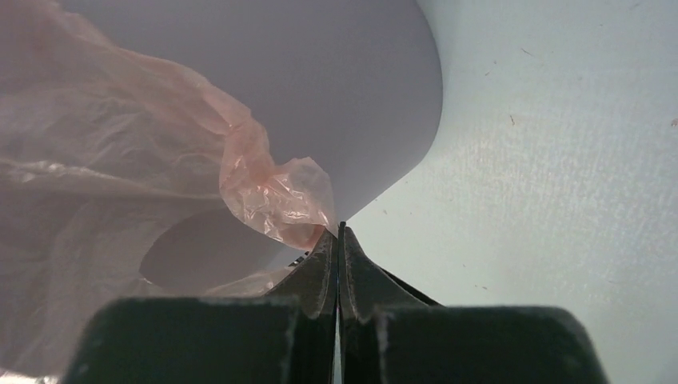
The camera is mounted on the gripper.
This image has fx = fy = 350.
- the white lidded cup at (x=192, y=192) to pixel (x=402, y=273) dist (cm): Not visible
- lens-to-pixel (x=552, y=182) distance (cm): 21.5
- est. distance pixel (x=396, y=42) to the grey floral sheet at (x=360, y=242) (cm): Not in this picture
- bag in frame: Yes
